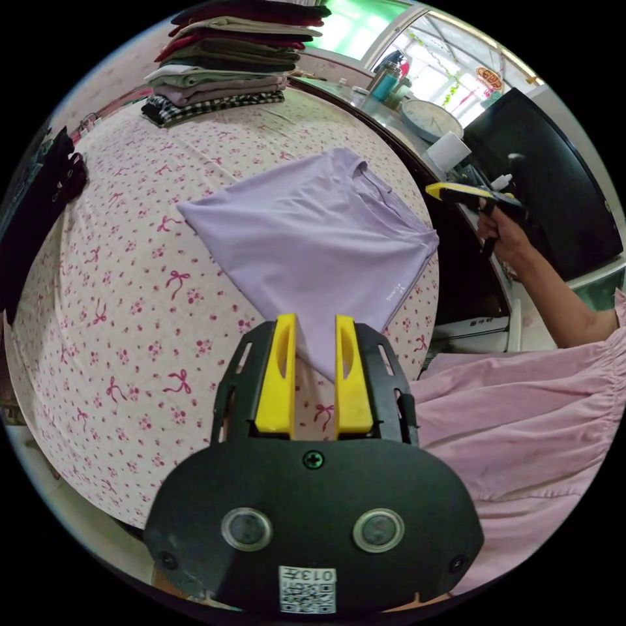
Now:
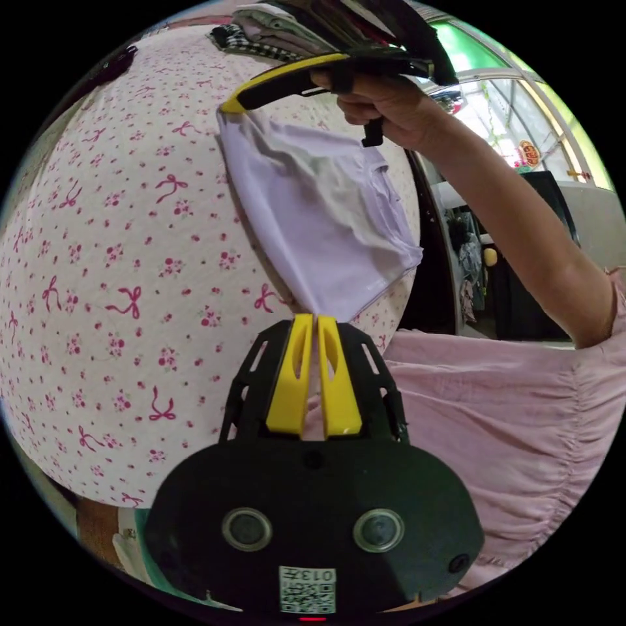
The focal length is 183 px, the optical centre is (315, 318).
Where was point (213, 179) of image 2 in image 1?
[208, 261]
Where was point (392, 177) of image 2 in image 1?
[376, 169]
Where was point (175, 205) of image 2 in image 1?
[187, 296]
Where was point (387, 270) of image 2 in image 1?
[403, 270]
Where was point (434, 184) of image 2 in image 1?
[424, 153]
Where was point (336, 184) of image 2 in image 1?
[317, 211]
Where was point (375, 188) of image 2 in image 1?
[361, 193]
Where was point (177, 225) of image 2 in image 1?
[195, 311]
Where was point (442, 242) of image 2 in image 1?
[457, 209]
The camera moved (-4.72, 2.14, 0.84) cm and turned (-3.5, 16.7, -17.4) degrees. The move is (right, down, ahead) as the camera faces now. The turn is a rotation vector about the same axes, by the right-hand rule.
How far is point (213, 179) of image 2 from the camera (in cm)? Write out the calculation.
In image 1: (208, 261)
Lens distortion: too large to triangulate
Estimated depth ≈ 14.5 cm
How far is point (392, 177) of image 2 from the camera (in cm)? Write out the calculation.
In image 1: (376, 169)
Lens distortion: too large to triangulate
Estimated depth ≈ 38.5 cm
